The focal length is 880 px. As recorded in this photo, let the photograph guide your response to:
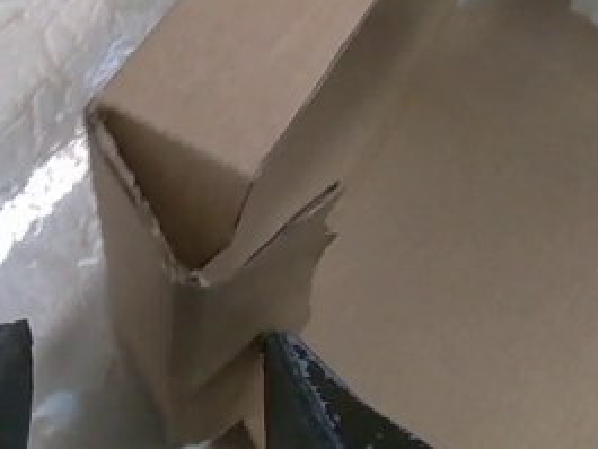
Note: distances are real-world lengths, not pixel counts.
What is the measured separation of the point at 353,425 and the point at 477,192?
0.443 feet

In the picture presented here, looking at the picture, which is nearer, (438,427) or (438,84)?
(438,427)

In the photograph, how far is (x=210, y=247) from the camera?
0.378ft

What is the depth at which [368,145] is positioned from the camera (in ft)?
0.722

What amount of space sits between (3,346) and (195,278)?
35 millimetres

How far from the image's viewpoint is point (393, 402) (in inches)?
7.81

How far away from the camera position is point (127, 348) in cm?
17.7

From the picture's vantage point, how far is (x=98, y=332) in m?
0.177

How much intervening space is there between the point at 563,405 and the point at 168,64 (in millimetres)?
145

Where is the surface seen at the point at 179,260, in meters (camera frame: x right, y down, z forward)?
(-0.016, 0.005, 0.117)

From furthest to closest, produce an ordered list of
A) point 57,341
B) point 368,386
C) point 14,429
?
point 368,386, point 57,341, point 14,429

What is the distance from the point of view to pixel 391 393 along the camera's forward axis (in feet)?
0.653

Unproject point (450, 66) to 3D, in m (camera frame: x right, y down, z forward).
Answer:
(0.040, -0.042, 0.239)

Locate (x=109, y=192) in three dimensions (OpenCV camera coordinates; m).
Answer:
(-0.026, -0.004, 0.118)

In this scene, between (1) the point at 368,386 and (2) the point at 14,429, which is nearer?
(2) the point at 14,429

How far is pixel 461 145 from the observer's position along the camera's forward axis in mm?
231

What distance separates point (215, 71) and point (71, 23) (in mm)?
101

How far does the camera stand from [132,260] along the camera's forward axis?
0.415 feet

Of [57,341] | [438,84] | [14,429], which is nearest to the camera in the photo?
[14,429]

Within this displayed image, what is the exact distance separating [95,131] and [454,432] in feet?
0.408

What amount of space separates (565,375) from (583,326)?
0.015 m

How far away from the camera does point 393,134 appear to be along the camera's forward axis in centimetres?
22.4
